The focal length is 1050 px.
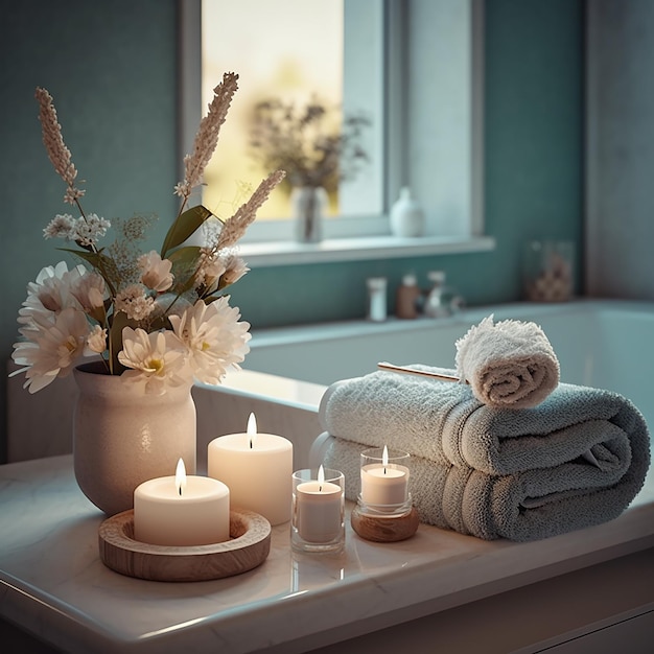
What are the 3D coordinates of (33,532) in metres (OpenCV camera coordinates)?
(-0.30, 0.21, 1.09)

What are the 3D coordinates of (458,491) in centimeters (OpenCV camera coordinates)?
(13, 16, 103)

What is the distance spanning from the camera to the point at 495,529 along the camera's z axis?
1.02m

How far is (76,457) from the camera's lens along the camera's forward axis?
1.12 metres

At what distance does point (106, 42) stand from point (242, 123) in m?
0.59

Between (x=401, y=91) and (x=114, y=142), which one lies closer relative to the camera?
(x=114, y=142)

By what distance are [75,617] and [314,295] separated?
6.16 ft

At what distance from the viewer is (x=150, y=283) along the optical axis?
104cm

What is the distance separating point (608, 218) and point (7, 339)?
6.36 ft

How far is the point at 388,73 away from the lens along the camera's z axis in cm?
306

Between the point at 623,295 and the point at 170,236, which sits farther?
the point at 623,295

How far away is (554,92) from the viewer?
3.19 meters

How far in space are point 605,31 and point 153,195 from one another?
165 cm

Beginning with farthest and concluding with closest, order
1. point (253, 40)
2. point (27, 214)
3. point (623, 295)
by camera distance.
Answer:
1. point (623, 295)
2. point (253, 40)
3. point (27, 214)

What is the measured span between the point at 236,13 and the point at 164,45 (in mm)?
450

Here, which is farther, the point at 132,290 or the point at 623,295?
the point at 623,295

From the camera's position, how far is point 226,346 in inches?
41.8

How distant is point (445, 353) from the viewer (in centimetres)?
270

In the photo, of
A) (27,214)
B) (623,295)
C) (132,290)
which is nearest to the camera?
(132,290)

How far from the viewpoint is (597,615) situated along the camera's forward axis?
105 centimetres

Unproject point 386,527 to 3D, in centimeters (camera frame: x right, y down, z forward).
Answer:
(6, 19, 102)

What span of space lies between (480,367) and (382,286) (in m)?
1.71

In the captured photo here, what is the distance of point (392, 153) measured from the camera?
3086mm
